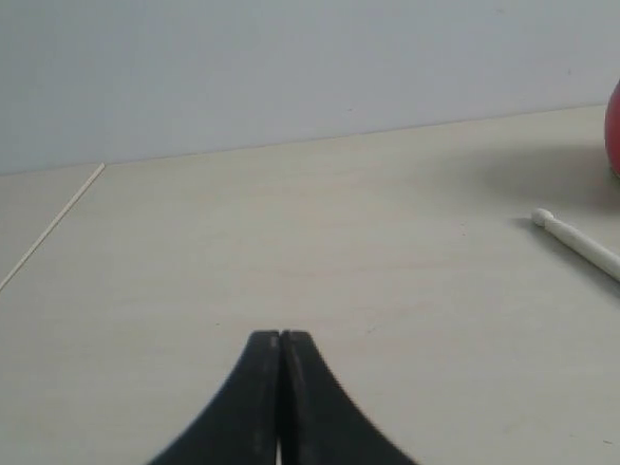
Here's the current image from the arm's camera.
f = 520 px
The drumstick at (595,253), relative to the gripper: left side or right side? Right
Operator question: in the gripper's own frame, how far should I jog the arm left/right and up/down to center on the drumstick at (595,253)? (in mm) Right: 240mm, then down: 86mm
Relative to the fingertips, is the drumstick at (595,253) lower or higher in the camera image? Higher
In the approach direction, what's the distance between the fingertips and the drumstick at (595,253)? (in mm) 271mm
